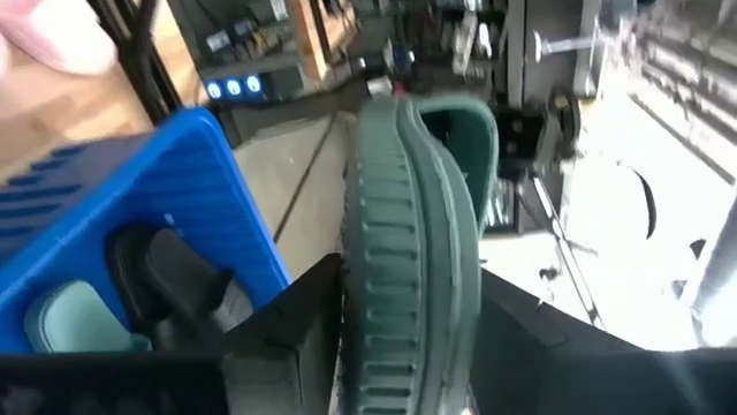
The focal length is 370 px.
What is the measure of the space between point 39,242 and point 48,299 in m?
0.214

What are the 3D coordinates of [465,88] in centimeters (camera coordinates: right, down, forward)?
(7.4, -8.9, 28.3)

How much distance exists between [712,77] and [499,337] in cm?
304.6

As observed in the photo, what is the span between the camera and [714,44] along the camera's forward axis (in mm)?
2183

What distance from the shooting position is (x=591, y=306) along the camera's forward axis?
3014 millimetres

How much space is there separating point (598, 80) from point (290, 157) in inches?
117.49

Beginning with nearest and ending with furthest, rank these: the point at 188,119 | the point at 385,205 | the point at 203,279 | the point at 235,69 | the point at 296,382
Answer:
the point at 296,382 < the point at 385,205 < the point at 188,119 < the point at 203,279 < the point at 235,69

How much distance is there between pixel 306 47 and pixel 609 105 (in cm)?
301.4

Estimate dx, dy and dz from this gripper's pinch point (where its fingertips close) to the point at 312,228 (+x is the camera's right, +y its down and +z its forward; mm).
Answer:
(-550, 199, 3570)

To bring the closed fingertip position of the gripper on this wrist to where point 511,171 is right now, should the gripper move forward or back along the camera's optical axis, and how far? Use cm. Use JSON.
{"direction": "forward", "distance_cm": 19.4}

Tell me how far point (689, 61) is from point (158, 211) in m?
3.124

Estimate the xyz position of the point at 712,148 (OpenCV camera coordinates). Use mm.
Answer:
(2086, -353, 2250)

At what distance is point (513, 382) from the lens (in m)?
0.068

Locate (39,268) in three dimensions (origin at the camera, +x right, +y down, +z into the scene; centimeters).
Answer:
(-23.4, 4.4, 26.5)

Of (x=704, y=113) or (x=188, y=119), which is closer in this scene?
(x=188, y=119)

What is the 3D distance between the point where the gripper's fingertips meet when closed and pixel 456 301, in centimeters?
3.3

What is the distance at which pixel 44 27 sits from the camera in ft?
1.426

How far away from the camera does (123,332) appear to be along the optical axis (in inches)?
20.38

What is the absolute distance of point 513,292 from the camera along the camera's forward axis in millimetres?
79

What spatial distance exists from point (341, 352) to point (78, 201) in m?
0.311

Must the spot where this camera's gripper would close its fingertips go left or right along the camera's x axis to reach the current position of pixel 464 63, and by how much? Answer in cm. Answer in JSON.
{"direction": "right", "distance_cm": 6.6}

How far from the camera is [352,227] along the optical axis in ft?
0.272

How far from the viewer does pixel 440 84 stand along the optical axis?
291mm

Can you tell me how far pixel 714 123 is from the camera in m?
2.217

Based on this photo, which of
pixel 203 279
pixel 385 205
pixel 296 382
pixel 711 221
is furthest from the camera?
pixel 711 221

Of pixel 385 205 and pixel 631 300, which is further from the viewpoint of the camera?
pixel 631 300

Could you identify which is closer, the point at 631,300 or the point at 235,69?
the point at 235,69
